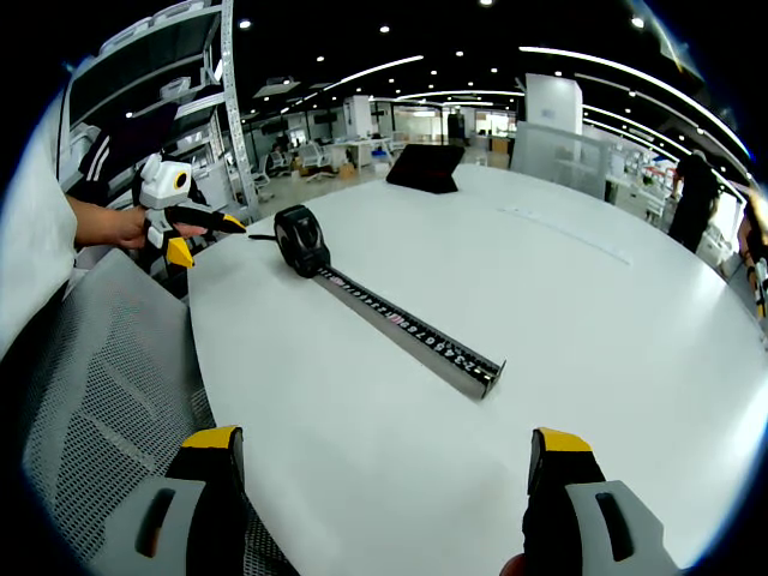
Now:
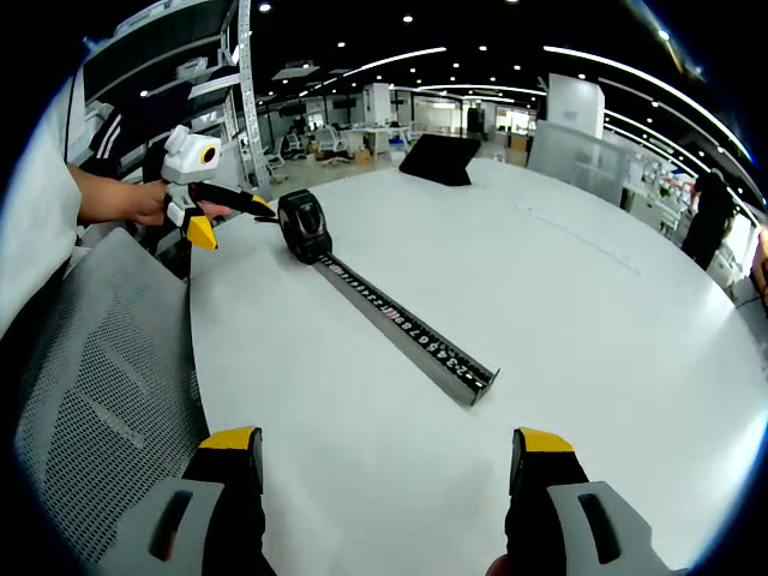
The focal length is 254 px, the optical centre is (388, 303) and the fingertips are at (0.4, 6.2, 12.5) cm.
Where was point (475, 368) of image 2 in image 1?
[482, 362]
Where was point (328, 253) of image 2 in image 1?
[327, 266]
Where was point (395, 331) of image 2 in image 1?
[401, 335]
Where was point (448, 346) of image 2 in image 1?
[454, 344]
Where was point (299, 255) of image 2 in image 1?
[298, 268]
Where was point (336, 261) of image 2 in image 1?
[336, 272]
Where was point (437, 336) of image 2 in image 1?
[442, 336]
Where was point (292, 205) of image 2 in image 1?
[289, 221]
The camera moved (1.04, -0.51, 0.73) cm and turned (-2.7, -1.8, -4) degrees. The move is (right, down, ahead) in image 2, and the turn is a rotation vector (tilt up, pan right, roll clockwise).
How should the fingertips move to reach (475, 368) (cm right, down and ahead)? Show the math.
In image 1: (482, 362)
Lens distortion: small
With the camera's turn undone = (482, 362) rotated by (2.7, 1.8, 4) degrees = (486, 357)
Parallax in x = 486 - 475 = 11 px
Pixels from centre = 486 - 388 = 98 px
Depth = (focal length * move right - pixels from centre * move ahead) / parallax = (254 * 1.04 - 98 * 0.73) / 11 = (264.16 - 71.54) / 11 = 192.62 / 11 = 17.5 cm
Right of the camera: about 6.4 cm
Down from the camera: about 4.7 cm
Offset = (right, down, depth) - fingertips = (6.4, 4.7, 17.5) - (0.4, 6.2, 12.5) = (6.0, -1.5, 5.0) cm
Between the fingers? no
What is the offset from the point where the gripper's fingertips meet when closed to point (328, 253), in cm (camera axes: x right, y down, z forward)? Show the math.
In image 1: (327, 266)
Lens distortion: small
With the camera's turn undone = (327, 266) rotated by (2.7, 1.8, 4) degrees = (338, 250)
Parallax in x = 338 - 328 = 10 px
Pixels from centre = 338 - 388 = -50 px
Depth = (focal length * move right - pixels from centre * move ahead) / parallax = (254 * 1.04 - (-50) * 0.73) / 10 = (264.16 - (-36.5)) / 10 = 300.66 / 10 = 30.1 cm
Right of the camera: about -7.4 cm
Down from the camera: about -6.1 cm
Offset = (right, down, depth) - fingertips = (-7.4, -6.1, 30.1) - (0.4, 6.2, 12.5) = (-7.8, -12.3, 17.6) cm
Between the fingers? no
